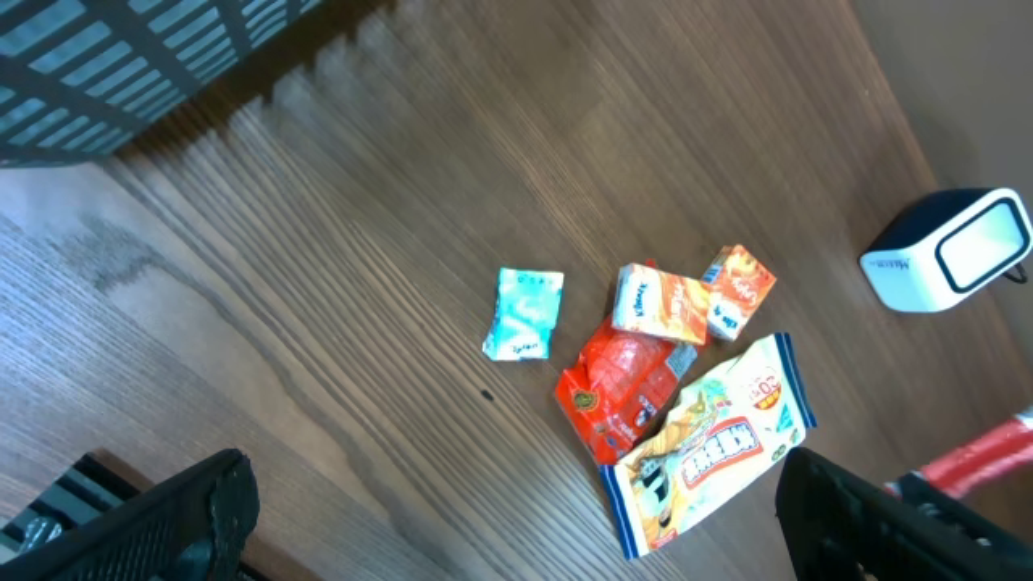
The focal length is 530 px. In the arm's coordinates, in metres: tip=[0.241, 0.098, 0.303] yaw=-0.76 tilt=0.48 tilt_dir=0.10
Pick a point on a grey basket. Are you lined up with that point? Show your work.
Grey basket: pixel (105, 86)
Where the gripper would land: (379, 295)
Error right in the image ≈ -0.125 m
Error up in the image ≈ 0.109 m
Image right, in the arm's axes = (cos(yaw), sin(yaw)) = (cos(-0.76), sin(-0.76)) = (0.725, -0.689)
Image up, in the arm's axes = (-sin(yaw), cos(yaw)) = (0.689, 0.725)
Move = error right × image right + error up × image up = -0.125 × (0.725, -0.689) + 0.109 × (0.689, 0.725) = (-0.016, 0.165) m
Goal = tip + move = (0.241, 0.098) + (-0.016, 0.165) = (0.225, 0.263) m
Length of the move = √((-0.016)² + 0.165²) = 0.166 m
Lined up (within 0.02 m)? 0.166 ≥ 0.02, so no
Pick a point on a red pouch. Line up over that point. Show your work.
Red pouch: pixel (615, 388)
Where the gripper would land: (379, 295)
Error right in the image ≈ 0.185 m
Error up in the image ≈ -0.077 m
Image right, in the arm's axes = (cos(yaw), sin(yaw)) = (cos(-0.76), sin(-0.76)) = (0.725, -0.689)
Image up, in the arm's axes = (-sin(yaw), cos(yaw)) = (0.689, 0.725)
Move = error right × image right + error up × image up = 0.185 × (0.725, -0.689) + (-0.077) × (0.689, 0.725) = (0.081, -0.183) m
Goal = tip + move = (0.241, 0.098) + (0.081, -0.183) = (0.322, -0.085) m
Length of the move = √(0.081² + (-0.183)²) = 0.200 m
Lined up already (within 0.02 m)? 0.200 ≥ 0.02, so no
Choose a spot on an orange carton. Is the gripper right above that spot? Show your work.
Orange carton: pixel (740, 281)
Where the gripper would land: (379, 295)
Error right in the image ≈ 0.311 m
Error up in the image ≈ 0.009 m
Image right, in the arm's axes = (cos(yaw), sin(yaw)) = (cos(-0.76), sin(-0.76)) = (0.725, -0.689)
Image up, in the arm's axes = (-sin(yaw), cos(yaw)) = (0.689, 0.725)
Move = error right × image right + error up × image up = 0.311 × (0.725, -0.689) + 0.009 × (0.689, 0.725) = (0.232, -0.208) m
Goal = tip + move = (0.241, 0.098) + (0.232, -0.208) = (0.473, -0.110) m
Length of the move = √(0.232² + (-0.208)²) = 0.312 m
Lined up (within 0.02 m)? 0.312 ≥ 0.02, so no
